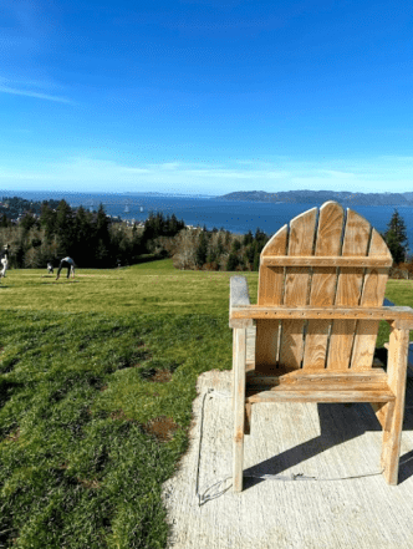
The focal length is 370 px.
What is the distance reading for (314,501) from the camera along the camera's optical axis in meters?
2.88

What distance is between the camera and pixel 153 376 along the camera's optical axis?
4767 mm

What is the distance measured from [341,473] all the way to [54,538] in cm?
208

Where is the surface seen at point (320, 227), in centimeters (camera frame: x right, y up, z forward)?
(78, 32, 246)

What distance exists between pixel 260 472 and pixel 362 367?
118 centimetres

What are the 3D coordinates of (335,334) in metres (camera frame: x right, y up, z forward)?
(0.99, -0.45, 2.84)

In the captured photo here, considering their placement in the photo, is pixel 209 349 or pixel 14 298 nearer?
pixel 209 349

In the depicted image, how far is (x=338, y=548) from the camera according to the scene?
2.49m

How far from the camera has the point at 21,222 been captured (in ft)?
189

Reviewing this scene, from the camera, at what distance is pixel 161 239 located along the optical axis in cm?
6661

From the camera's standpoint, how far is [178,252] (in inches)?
2281

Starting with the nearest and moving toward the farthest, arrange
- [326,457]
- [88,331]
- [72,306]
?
1. [326,457]
2. [88,331]
3. [72,306]

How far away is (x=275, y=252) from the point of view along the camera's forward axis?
2521 millimetres

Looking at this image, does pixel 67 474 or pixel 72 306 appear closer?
pixel 67 474

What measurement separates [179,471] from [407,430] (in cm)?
223

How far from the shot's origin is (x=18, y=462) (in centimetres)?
328

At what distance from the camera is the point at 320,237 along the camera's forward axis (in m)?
2.48

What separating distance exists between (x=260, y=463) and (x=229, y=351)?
2310mm

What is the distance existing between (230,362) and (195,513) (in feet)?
8.09

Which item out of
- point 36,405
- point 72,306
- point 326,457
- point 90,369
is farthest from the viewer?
point 72,306

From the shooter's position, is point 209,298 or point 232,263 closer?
point 209,298

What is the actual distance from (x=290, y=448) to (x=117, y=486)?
1468mm

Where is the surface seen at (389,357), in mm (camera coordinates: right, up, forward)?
(1399, -625, 2815)
